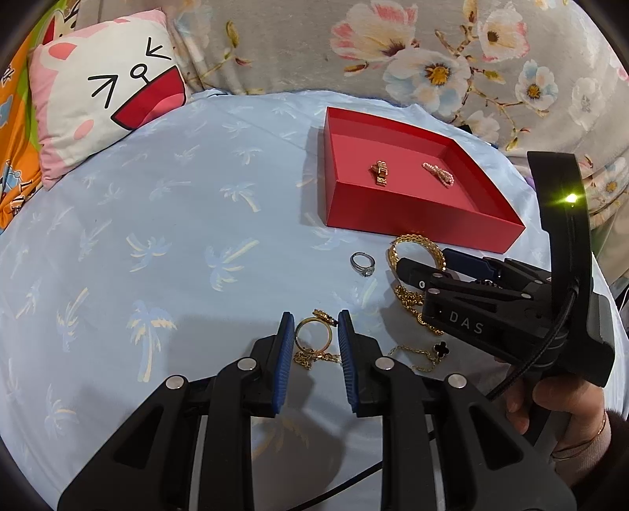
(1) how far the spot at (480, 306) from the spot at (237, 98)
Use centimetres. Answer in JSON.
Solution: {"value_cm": 53.1}
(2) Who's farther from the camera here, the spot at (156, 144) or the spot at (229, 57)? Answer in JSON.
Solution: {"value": "spot at (229, 57)"}
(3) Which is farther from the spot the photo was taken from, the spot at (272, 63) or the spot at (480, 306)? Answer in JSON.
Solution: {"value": "spot at (272, 63)"}
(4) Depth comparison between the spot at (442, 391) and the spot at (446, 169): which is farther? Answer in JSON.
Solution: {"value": "spot at (446, 169)"}
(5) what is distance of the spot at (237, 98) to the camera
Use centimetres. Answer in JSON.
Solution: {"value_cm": 41.1}
